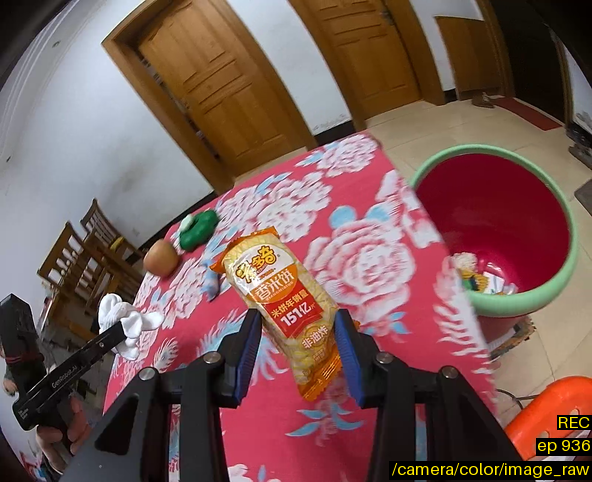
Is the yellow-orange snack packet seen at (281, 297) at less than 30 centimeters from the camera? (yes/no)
Yes.
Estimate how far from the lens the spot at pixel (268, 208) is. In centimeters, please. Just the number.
35.0
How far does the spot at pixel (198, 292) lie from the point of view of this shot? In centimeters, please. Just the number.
30.2
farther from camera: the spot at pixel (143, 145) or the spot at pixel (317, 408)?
spot at pixel (143, 145)
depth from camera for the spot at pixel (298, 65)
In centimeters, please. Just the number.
122.0
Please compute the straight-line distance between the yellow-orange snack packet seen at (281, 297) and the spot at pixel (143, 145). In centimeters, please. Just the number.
211.8
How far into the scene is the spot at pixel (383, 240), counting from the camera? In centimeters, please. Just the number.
21.0
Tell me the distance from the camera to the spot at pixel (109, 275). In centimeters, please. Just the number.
127.3
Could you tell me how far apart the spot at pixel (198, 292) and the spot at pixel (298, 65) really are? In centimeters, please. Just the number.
172.3
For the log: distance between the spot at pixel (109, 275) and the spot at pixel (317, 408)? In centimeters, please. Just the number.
181.9
